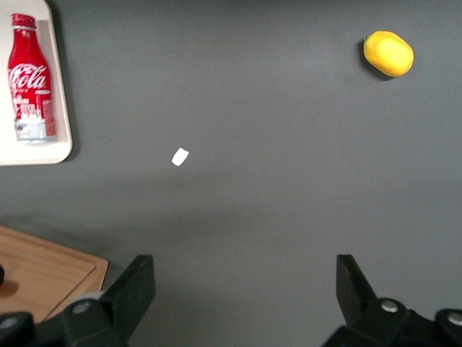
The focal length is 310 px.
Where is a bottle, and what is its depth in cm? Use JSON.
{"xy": [27, 67], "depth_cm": 45.4}
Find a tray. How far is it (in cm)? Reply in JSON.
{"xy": [24, 1], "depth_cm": 47.3}
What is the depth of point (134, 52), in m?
0.490
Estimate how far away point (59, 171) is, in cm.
52.4
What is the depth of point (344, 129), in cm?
52.0
